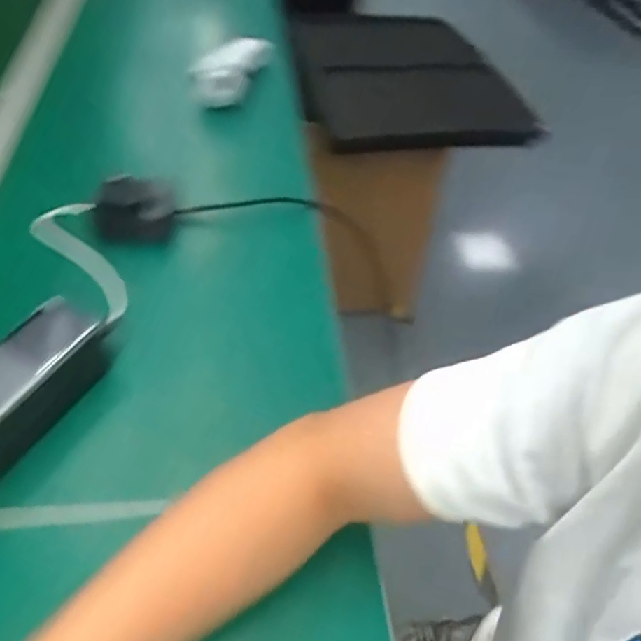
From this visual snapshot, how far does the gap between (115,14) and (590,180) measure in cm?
114.7

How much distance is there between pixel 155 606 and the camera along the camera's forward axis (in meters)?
0.313

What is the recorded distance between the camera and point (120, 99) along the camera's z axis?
1.308 metres

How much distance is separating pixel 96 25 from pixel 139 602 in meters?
1.205

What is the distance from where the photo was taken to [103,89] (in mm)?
1286

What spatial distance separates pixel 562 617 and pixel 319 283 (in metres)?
0.410

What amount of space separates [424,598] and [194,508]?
493 mm

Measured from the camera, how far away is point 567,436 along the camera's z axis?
23.5 cm

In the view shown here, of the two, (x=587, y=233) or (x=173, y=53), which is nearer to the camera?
(x=173, y=53)

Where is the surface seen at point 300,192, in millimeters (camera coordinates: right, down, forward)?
(-44, -286, 1234)

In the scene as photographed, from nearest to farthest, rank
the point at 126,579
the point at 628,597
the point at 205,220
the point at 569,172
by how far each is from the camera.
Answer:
1. the point at 628,597
2. the point at 126,579
3. the point at 205,220
4. the point at 569,172

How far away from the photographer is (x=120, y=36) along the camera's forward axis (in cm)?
117.7

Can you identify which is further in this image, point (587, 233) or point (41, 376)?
point (587, 233)

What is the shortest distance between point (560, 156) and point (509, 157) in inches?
5.61

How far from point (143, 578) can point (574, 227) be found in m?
1.536

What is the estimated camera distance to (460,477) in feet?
0.902

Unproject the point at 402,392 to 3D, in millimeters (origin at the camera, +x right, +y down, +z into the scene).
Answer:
(50, 44, 335)

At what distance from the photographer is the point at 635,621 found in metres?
0.224

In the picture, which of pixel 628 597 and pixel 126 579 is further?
pixel 126 579

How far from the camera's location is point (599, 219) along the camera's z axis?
1537 millimetres

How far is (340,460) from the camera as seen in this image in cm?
32.6

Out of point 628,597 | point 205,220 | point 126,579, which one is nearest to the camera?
point 628,597

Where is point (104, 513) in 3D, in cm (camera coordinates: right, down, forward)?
(-14.8, 13.2, 37.9)
